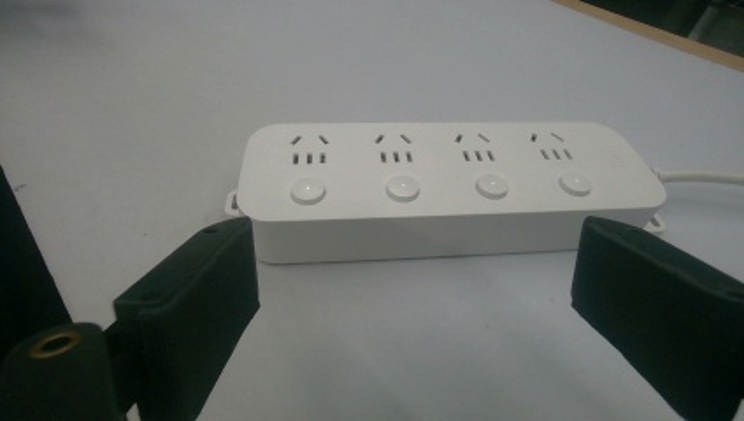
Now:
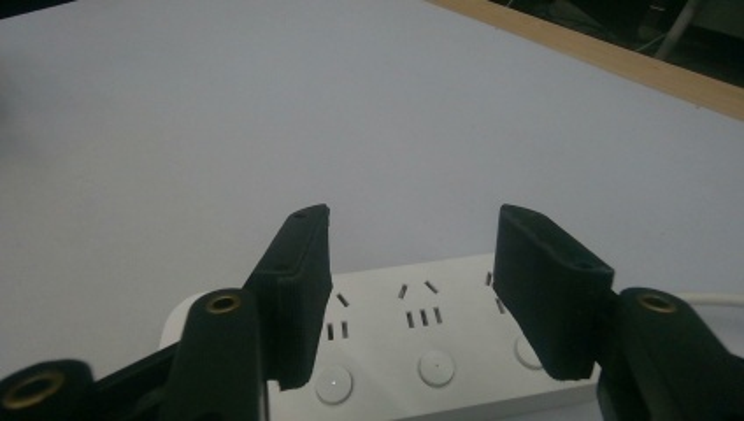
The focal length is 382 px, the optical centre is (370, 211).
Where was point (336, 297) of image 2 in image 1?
[399, 136]
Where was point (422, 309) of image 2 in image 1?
[476, 150]
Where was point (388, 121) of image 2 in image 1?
[431, 48]
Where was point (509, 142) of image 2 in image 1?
[542, 73]
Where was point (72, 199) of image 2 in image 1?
[142, 75]
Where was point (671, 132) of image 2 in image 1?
[689, 79]
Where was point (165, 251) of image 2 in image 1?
[231, 118]
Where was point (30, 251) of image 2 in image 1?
[107, 108]
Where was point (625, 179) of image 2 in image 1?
[647, 107]
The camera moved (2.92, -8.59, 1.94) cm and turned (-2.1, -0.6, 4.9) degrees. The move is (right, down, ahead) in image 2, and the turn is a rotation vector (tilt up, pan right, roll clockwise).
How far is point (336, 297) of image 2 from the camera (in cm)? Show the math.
Same point in image 1: (399, 136)
Lens distortion: small
Without the rotation = (399, 136) rotated by (2.1, 0.6, -4.9) degrees = (396, 119)
Shift in y = 119 − 297 = -178 px
Pixels from centre = 119 − 211 = -92 px
Depth = (focal length × move down − pixels from centre × move ahead) / shift = (382 × (-8.59) − (-92) × 1.94) / (-178) = (-3281.38 − (-178.48)) / (-178) = -3102.9 / (-178) = 17.4 cm
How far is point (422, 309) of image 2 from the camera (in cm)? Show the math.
Same point in image 1: (476, 150)
Lens distortion: small
Without the rotation = (476, 150) rotated by (2.1, 0.6, -4.9) degrees = (475, 126)
Shift in y = 126 − 309 = -183 px
Pixels from centre = 126 − 211 = -85 px
Depth = (focal length × move down − pixels from centre × move ahead) / shift = (382 × (-8.59) − (-85) × 1.94) / (-183) = (-3281.38 − (-164.9)) / (-183) = -3116.48 / (-183) = 17.0 cm
